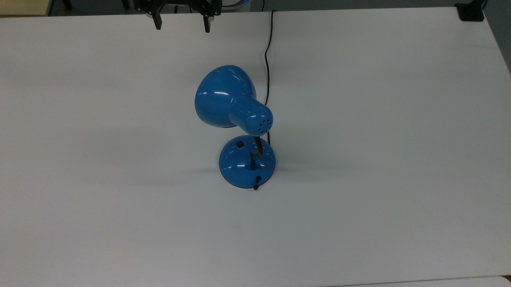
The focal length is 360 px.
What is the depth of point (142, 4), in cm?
62.5
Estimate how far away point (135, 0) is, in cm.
61.0
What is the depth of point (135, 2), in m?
0.615
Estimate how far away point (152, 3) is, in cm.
61.1
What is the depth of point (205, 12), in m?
0.622
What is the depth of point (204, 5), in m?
0.634
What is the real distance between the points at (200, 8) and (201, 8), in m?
0.003
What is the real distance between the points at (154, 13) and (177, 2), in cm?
5.6
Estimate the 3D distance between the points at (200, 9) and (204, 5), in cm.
2.2
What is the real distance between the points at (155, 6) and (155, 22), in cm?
4.6
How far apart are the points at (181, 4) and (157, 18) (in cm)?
7.0
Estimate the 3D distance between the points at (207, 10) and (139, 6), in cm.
11.8
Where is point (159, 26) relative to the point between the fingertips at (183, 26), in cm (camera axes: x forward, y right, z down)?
-0.7, -4.4, 0.1
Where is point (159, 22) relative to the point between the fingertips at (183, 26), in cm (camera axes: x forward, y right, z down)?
-0.8, -4.3, -0.5
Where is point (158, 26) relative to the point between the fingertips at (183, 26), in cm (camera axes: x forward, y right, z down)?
-1.0, -4.5, 0.3
